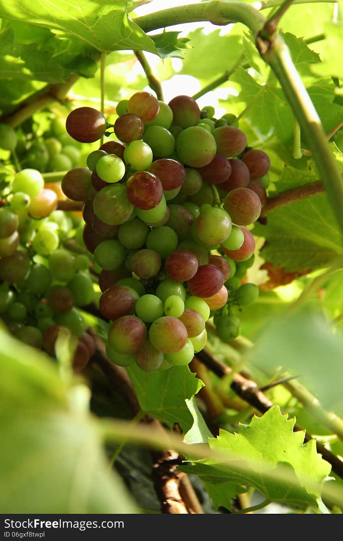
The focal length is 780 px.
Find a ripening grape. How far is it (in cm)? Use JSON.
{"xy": [196, 146], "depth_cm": 37.1}
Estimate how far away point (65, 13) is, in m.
0.401
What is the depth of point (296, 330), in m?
0.256
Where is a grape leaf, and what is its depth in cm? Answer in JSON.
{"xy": [265, 460], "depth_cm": 38.5}
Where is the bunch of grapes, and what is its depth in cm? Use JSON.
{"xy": [168, 223], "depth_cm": 37.7}
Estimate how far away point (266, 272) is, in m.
0.559
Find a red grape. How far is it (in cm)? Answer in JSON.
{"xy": [85, 124], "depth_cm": 37.8}
